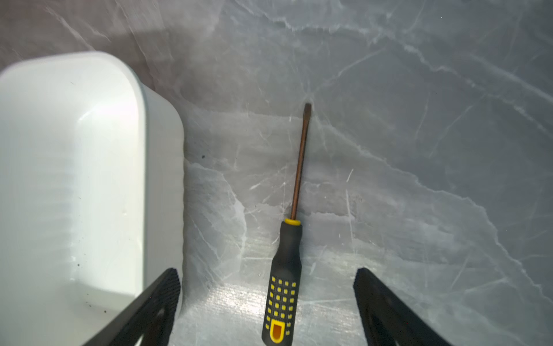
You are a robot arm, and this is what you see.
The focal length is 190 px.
Q: Scanning this image left to right, as in English, would you reach the white bin located at x=93, y=133 before or after the centre?
A: Before.
Q: Looking at a transparency of this image from its reverse side, is the white bin located at x=93, y=133 to the right or left?
A: Right.
